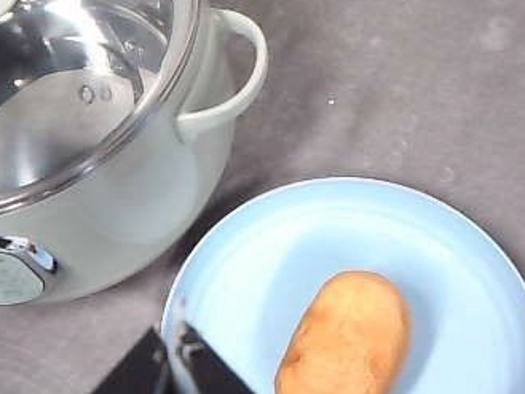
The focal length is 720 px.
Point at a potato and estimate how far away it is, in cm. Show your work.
Position in the image: (345, 353)
Opposite edges: (295, 329), (390, 384)
Span in the image = sqrt((390 - 295)^2 + (384 - 329)^2) = 110 px
Actual span: about 5.2 cm
Depth = focal length * actual span / span in the image = 720 * 5.2 / 110 = 34.0 cm
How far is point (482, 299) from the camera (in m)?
0.395
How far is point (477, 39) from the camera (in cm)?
48.0
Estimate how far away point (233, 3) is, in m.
0.539
